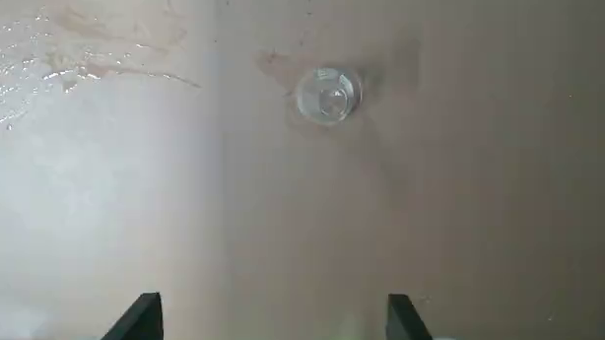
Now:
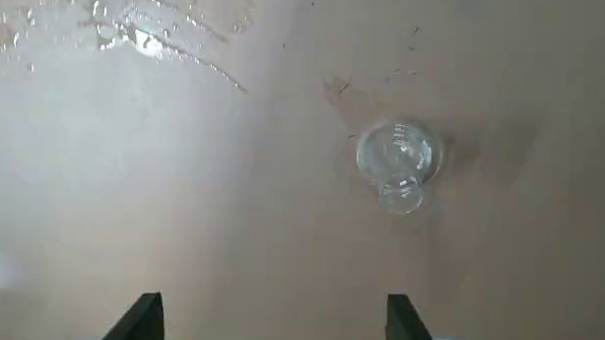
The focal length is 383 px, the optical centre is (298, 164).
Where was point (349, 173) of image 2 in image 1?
[297, 123]
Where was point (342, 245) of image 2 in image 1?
[312, 183]
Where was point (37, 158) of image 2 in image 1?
[35, 204]
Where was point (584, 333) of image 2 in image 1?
[510, 183]
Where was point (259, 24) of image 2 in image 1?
[191, 30]
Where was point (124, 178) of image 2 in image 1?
[118, 194]
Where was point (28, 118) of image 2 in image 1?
[18, 172]
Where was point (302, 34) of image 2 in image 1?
[226, 28]
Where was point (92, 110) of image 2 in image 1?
[73, 145]
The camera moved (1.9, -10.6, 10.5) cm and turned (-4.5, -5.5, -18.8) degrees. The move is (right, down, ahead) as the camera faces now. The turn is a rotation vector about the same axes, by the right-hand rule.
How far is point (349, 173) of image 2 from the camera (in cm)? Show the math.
Match in image 1: (297, 123)
Lens distortion: small
Without the rotation = (297, 123) rotated by (4.5, 5.5, 18.8) degrees = (352, 100)
Disparity in y = 100 − 173 = -73 px
Pixels from centre = 100 − 164 = -64 px
Depth = (focal length × move down − pixels from centre × move ahead) / disparity = (383 × (-10.6) − (-64) × 10.5) / (-73) = (-4059.8 − (-672)) / (-73) = -3387.8 / (-73) = 46.4 cm
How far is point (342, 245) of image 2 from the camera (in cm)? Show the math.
Match in image 1: (312, 183)
Lens distortion: small
Without the rotation = (312, 183) rotated by (4.5, 5.5, 18.8) degrees = (346, 163)
Disparity in y = 163 − 245 = -82 px
Pixels from centre = 163 − 164 = -1 px
Depth = (focal length × move down − pixels from centre × move ahead) / disparity = (383 × (-10.6) − (-1) × 10.5) / (-82) = (-4059.8 − (-10.5)) / (-82) = -4049.3 / (-82) = 49.4 cm
